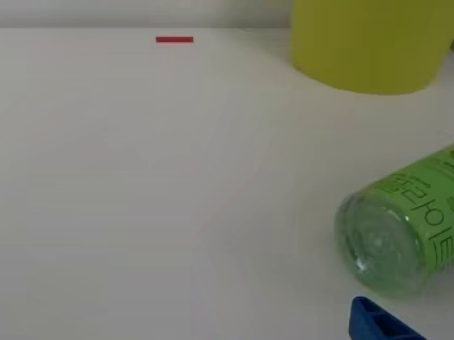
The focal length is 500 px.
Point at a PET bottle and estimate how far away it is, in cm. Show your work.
Pixel: (414, 215)
Endpoints: (397, 170), (445, 267)
Size in the image = sqrt((445 - 397)**2 + (267 - 170)**2) = 108 px
Real size ~ 6.1 cm
Depth = focal length * real size / size in the image = 500 * 6.1 / 108 = 28.2 cm
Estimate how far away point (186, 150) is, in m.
0.420
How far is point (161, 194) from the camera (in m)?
0.371
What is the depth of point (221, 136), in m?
0.437
